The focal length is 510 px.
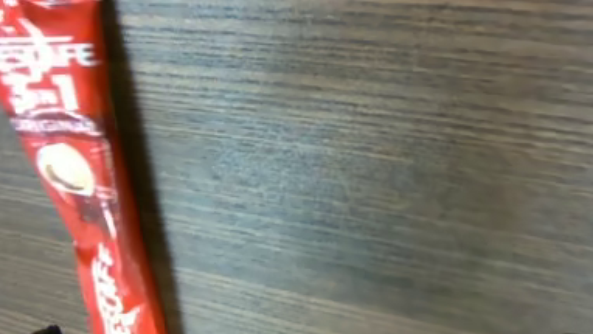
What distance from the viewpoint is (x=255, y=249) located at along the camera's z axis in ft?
0.457

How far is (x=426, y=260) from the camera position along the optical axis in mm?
122

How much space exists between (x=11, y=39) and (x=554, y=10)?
112 millimetres

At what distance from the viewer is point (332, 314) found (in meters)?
0.142

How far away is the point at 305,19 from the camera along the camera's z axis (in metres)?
0.101

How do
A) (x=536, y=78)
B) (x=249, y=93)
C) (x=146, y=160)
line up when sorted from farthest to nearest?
1. (x=146, y=160)
2. (x=249, y=93)
3. (x=536, y=78)

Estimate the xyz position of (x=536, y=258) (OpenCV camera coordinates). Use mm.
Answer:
(54, 21, 111)

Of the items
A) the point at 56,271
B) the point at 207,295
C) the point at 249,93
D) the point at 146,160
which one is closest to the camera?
the point at 249,93

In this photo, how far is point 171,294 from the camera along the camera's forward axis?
163 millimetres

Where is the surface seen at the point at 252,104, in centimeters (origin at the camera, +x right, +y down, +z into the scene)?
(-1.0, -1.4, 11.5)

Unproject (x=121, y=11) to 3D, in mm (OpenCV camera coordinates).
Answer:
(-39, -35, 115)

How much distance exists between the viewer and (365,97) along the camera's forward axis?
0.105m

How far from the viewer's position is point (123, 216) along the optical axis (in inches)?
5.49

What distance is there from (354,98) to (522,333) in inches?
2.88

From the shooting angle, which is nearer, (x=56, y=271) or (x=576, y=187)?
(x=576, y=187)

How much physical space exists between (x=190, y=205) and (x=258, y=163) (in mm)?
28

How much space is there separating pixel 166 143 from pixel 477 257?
81 millimetres

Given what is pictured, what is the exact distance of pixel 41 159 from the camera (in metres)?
0.133

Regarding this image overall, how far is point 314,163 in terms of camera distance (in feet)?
0.388

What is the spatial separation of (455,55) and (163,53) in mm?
65

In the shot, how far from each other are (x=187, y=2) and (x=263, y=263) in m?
0.072

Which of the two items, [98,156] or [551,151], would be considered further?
[98,156]

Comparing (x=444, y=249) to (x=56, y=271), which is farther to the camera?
(x=56, y=271)
